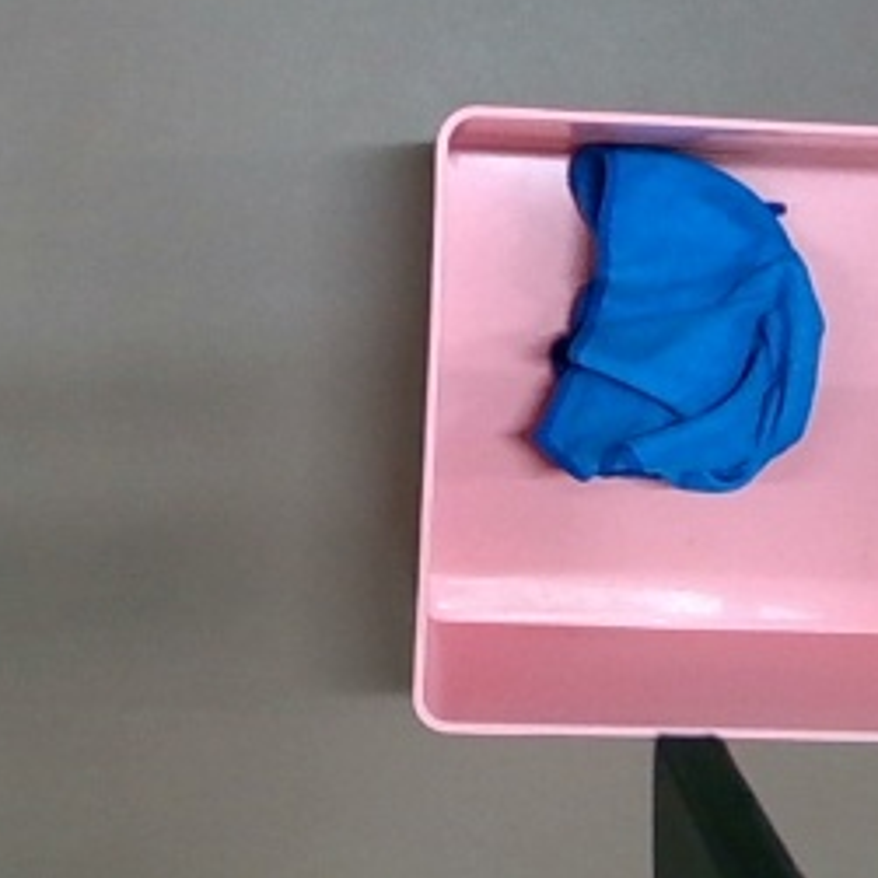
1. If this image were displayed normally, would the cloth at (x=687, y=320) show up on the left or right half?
right
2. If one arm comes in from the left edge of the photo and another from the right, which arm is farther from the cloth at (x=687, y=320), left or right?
left
